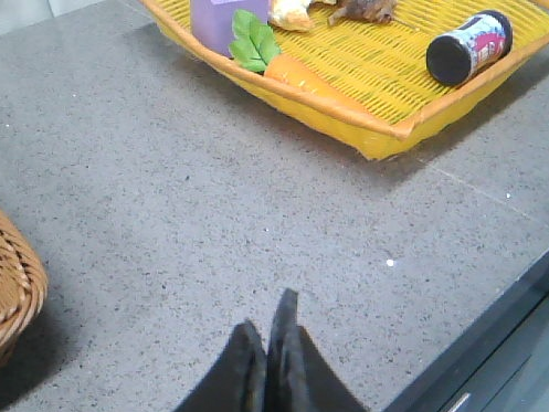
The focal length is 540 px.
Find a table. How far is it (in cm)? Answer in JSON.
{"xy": [198, 211], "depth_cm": 41.9}
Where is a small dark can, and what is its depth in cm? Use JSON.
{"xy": [467, 45], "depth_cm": 48.1}
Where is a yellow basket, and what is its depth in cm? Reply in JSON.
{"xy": [384, 123], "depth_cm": 37.2}
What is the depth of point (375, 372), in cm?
31.4
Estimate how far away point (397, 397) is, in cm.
30.4
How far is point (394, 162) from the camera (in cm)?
44.9
